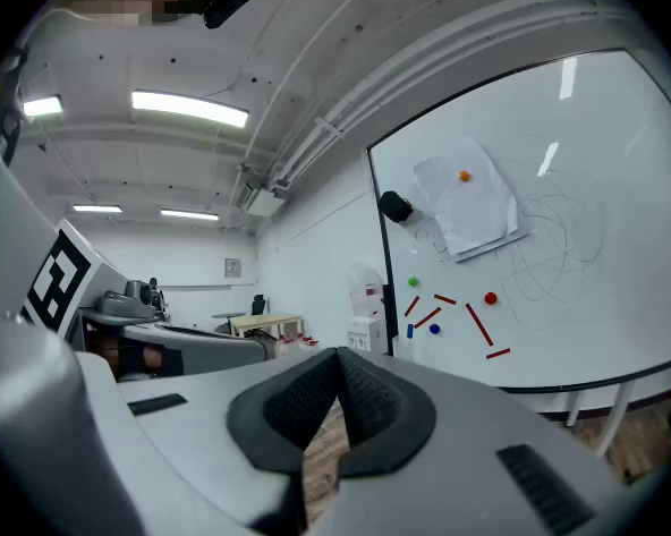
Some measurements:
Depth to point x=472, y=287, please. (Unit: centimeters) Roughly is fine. Point x=472, y=287 has a depth from the camera of 37 centimeters.
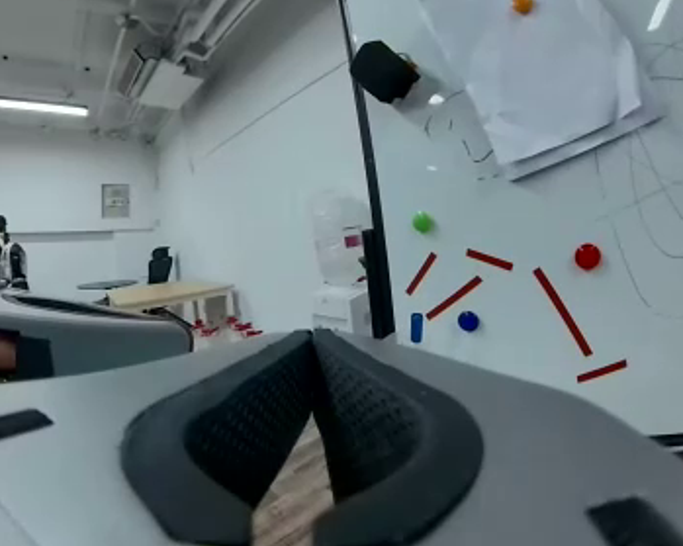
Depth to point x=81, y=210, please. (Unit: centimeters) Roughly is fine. Point x=81, y=210 has a depth from the camera of 342 centimeters.
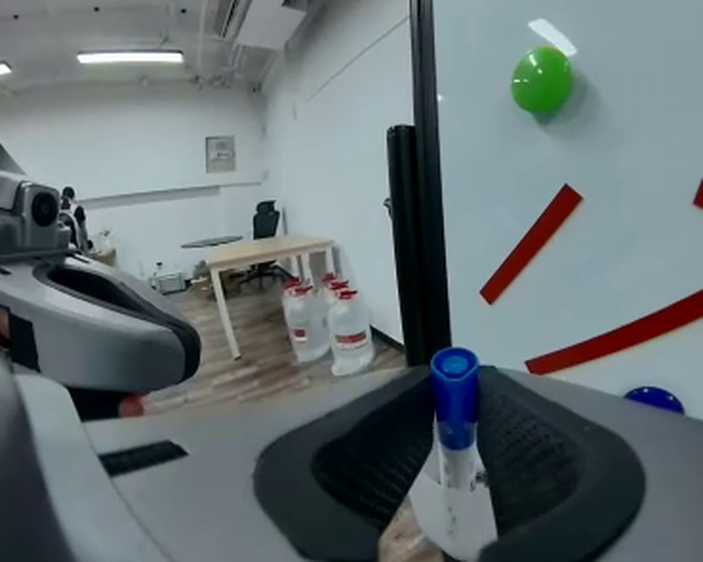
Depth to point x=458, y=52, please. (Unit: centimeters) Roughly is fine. Point x=458, y=52 has a depth from the camera of 12 centimeters.
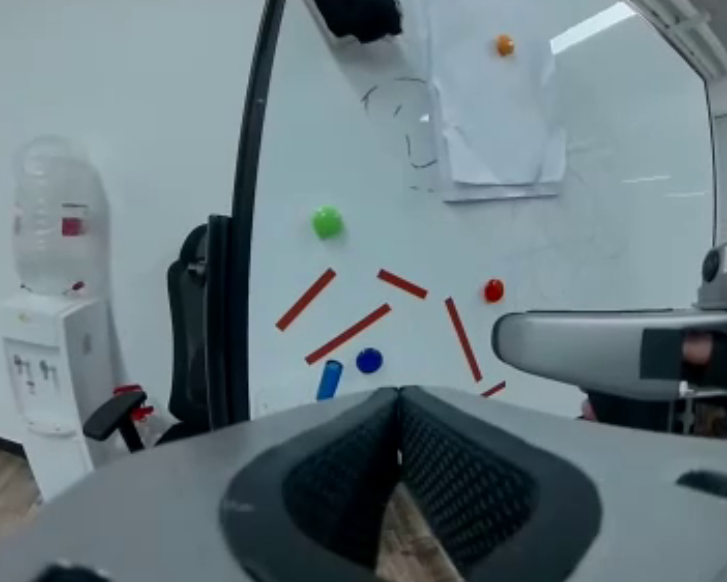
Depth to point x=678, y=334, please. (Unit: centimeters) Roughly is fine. Point x=678, y=334 has a depth from the camera of 8 centimeters.
